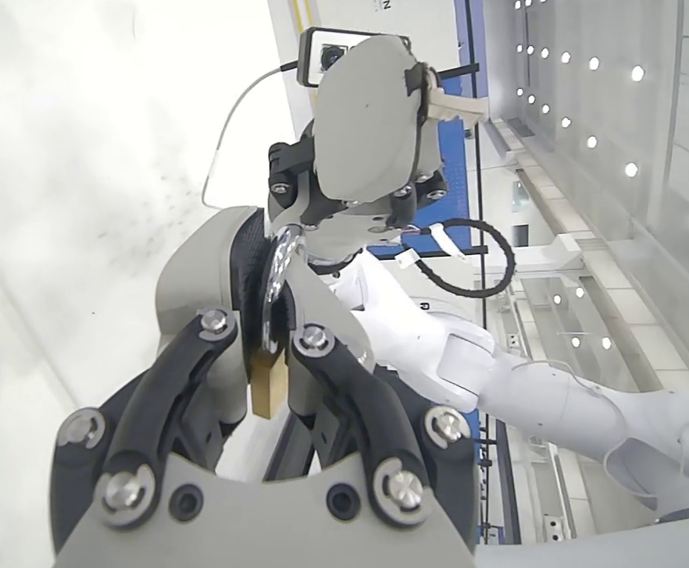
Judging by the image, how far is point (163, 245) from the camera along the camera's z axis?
0.308 meters

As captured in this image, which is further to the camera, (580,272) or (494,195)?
(494,195)

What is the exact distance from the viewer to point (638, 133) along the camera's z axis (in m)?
6.359

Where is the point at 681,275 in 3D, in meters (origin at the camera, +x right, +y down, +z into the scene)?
(4.656, -0.127, 5.742)

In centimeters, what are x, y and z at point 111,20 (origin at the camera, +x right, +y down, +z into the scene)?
(-17.5, -20.1, 23.5)

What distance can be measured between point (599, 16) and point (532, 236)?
14.188 feet

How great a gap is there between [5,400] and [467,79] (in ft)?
9.989

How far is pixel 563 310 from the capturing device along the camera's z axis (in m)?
6.888

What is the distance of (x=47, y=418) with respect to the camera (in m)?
0.209

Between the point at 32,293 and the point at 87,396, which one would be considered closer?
the point at 32,293

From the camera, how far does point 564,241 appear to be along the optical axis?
22.113ft

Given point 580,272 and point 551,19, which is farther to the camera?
point 551,19

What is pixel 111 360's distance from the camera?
0.257 meters

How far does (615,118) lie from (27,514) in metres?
8.688

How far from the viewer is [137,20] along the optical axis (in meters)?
0.262

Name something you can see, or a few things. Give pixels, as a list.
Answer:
- pale key (454, 108)
- brass lock (269, 383)

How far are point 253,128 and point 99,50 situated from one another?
259 mm

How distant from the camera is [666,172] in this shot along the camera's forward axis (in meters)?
5.967
